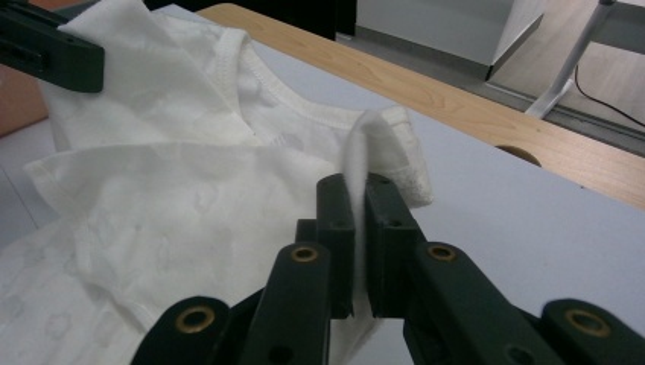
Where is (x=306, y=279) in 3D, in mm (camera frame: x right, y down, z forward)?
(-3, 18, 62)

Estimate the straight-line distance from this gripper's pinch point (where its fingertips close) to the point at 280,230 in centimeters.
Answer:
5.7

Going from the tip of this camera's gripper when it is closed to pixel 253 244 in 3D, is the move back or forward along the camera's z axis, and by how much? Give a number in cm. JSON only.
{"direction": "forward", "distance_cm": 4.9}

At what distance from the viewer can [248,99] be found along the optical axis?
178 millimetres

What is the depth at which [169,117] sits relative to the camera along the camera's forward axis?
17.0 centimetres

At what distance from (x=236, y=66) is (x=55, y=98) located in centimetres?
8.9

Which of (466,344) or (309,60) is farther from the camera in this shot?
(309,60)

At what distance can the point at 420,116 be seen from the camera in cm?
31.7

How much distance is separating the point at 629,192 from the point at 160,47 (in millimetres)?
363

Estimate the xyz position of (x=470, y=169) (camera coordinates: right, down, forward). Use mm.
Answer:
(121, -10, 268)

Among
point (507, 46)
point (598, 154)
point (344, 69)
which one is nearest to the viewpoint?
point (598, 154)

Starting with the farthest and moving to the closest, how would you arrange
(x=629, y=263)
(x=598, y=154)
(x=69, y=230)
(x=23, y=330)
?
(x=598, y=154), (x=69, y=230), (x=629, y=263), (x=23, y=330)

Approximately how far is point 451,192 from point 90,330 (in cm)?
24.8

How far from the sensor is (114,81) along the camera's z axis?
0.160m

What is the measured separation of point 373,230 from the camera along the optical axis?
83mm

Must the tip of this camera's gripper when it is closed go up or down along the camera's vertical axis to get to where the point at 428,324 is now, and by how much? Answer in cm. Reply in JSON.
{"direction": "down", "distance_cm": 2.2}

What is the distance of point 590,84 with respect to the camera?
150.1cm

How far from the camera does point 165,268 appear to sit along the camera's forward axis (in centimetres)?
16.9

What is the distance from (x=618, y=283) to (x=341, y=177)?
20.3 cm

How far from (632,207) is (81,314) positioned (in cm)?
37.2

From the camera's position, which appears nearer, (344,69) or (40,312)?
(40,312)

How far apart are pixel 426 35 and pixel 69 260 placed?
1709 millimetres

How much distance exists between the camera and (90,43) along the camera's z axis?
0.476 feet

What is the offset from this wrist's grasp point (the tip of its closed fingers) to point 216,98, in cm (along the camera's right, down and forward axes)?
(-6.4, -5.0, 6.0)

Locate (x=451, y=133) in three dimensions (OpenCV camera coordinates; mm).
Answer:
(118, -44, 300)

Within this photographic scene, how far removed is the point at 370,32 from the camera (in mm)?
1785

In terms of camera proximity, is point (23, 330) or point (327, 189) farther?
point (23, 330)
